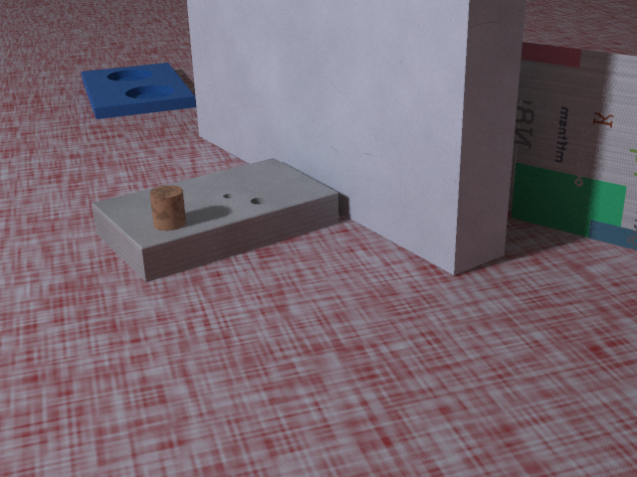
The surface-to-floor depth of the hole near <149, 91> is 0.006 m.
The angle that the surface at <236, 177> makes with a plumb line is 90 degrees.
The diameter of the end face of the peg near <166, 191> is 0.014 m.
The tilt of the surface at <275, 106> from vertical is 0 degrees.
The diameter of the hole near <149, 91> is 0.034 m.
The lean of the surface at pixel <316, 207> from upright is 0 degrees.
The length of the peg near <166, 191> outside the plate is 0.015 m.
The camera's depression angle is 26 degrees.
